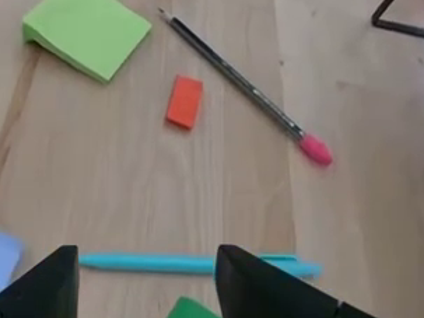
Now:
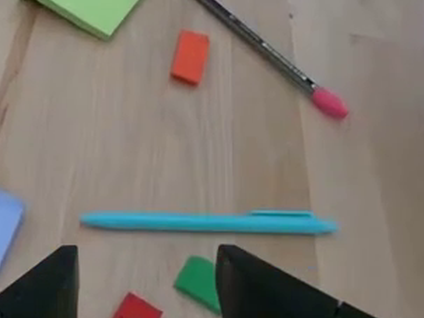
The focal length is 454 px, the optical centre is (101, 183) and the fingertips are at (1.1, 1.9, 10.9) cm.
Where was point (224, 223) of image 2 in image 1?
[213, 265]
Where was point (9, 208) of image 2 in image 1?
[7, 247]
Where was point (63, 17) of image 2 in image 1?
[65, 61]
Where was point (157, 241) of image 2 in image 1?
[149, 282]
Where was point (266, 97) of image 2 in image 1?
[256, 142]
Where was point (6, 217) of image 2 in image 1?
[4, 256]
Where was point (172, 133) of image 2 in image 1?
[166, 176]
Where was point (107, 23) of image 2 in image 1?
[106, 67]
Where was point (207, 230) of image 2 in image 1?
[197, 272]
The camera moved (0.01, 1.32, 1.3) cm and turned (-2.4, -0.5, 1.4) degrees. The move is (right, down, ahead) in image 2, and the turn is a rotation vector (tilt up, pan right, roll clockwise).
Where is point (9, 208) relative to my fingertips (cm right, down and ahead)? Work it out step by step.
Same point in image 1: (7, 247)
Lens distortion: small
Without the rotation = (7, 247) rotated by (2.4, 0.5, -1.4) degrees = (13, 230)
Parallax in y = 230 - 208 = 22 px
Pixels from centre = 230 - 183 = 47 px
Depth = (focal length * move down - pixels from centre * move ahead) / parallax = (454 * 1.32 - 47 * 1.3) / 22 = (599.28 - 61.1) / 22 = 538.18 / 22 = 24.5 cm
Right of the camera = (x - centre x) * depth / focal length = (9 - 101) * 24.5 / 454 = -5.0 cm
Down from the camera = (y - centre y) * depth / focal length = (208 - 183) * 24.5 / 454 = 1.3 cm
Offset = (right, down, depth) - fingertips = (-5.0, 1.3, 24.5) - (1.1, 1.9, 10.9) = (-6.1, -0.6, 13.6) cm
Between the fingers? no
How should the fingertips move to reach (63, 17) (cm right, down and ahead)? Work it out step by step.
Same point in image 1: (65, 61)
Lens distortion: small
Without the rotation = (65, 61) rotated by (2.4, 0.5, -1.4) degrees = (65, 41)
Parallax in y = 41 - 17 = 24 px
Pixels from centre = 41 - 183 = -142 px
Depth = (focal length * move down - pixels from centre * move ahead) / parallax = (454 * 1.32 - (-142) * 1.3) / 24 = (599.28 - (-184.6)) / 24 = 783.88 / 24 = 32.7 cm
Right of the camera = (x - centre x) * depth / focal length = (63 - 101) * 32.7 / 454 = -2.7 cm
Down from the camera = (y - centre y) * depth / focal length = (17 - 183) * 32.7 / 454 = -12.0 cm
Offset = (right, down, depth) - fingertips = (-2.7, -12.0, 32.7) - (1.1, 1.9, 10.9) = (-3.8, -13.9, 21.8) cm
Between the fingers? no
